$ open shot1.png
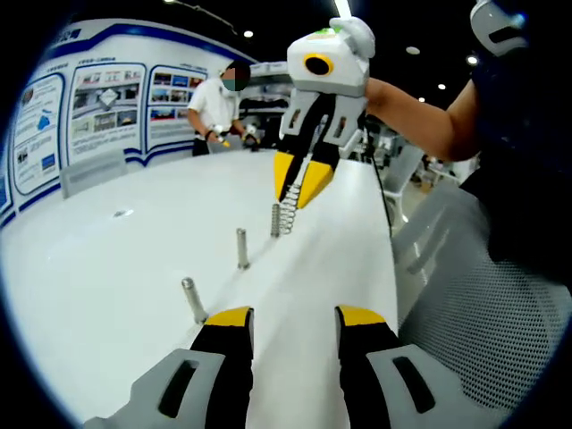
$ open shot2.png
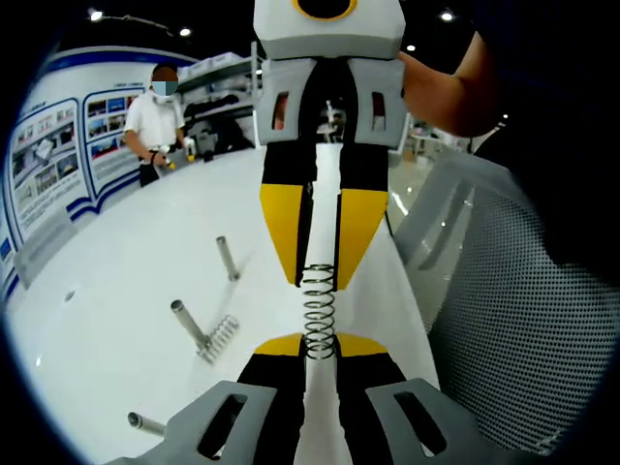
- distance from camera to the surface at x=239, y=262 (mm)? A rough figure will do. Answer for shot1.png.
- About 239 mm.
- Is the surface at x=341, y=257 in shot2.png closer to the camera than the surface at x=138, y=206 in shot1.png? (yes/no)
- Yes.
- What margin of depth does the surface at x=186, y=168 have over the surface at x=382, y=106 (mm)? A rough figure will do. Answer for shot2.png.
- About 1006 mm.
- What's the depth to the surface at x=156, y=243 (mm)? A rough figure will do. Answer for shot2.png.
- About 318 mm.
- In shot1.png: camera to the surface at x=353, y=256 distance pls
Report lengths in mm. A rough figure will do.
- About 293 mm.
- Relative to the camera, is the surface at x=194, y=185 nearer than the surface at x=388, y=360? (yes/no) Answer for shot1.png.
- No.
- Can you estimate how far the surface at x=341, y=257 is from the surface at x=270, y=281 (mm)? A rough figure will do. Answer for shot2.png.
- About 167 mm.
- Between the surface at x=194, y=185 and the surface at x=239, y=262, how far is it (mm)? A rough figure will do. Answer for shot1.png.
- About 437 mm.
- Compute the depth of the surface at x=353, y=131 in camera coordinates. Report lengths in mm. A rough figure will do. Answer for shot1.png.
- About 156 mm.
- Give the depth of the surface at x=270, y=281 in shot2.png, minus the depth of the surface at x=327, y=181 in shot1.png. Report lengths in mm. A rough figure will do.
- 63 mm.
